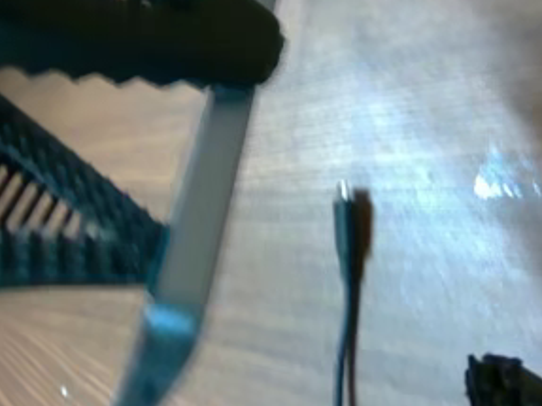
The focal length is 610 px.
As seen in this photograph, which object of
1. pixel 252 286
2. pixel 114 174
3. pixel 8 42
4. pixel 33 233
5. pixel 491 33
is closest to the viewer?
pixel 8 42

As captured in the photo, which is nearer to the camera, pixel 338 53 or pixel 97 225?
pixel 97 225

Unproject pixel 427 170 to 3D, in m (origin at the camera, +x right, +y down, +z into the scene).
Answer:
(0.061, -0.013, 0.243)

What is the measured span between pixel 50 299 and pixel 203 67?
45.4cm

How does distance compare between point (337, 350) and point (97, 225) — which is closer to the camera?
point (97, 225)

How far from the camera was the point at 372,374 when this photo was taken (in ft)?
0.82

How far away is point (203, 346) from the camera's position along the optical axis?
1.098 ft

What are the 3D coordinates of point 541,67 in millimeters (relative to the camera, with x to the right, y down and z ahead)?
(92, -47, 214)

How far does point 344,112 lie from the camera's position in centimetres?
28.0

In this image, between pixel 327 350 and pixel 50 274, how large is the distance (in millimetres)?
155

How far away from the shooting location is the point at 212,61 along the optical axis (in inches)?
3.58

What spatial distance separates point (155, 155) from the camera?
40.4 centimetres

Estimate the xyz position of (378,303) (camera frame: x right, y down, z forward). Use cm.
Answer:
(4.2, 4.0, 25.2)

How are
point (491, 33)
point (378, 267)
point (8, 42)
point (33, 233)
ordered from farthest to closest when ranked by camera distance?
point (378, 267)
point (491, 33)
point (33, 233)
point (8, 42)

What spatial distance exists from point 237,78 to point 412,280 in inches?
6.57

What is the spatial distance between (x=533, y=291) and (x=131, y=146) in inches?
11.76

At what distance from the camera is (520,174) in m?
0.21

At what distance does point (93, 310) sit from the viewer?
43.7cm

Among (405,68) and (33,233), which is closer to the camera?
(33,233)

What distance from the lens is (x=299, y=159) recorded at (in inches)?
11.74

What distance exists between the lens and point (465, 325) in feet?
0.73

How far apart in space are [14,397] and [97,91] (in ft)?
0.90

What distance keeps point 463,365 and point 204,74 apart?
169mm
